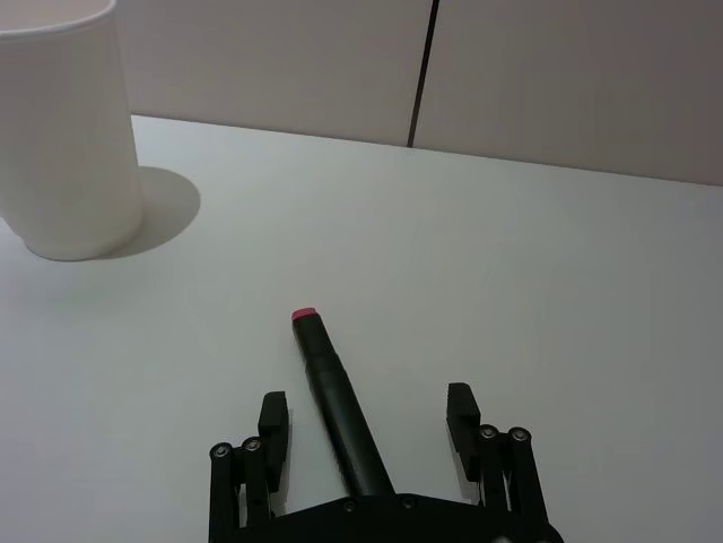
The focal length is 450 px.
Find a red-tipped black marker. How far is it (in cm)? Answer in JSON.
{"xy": [322, 362], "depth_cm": 18.6}
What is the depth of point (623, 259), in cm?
27.6
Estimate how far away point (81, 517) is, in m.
0.165
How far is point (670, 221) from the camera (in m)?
0.304
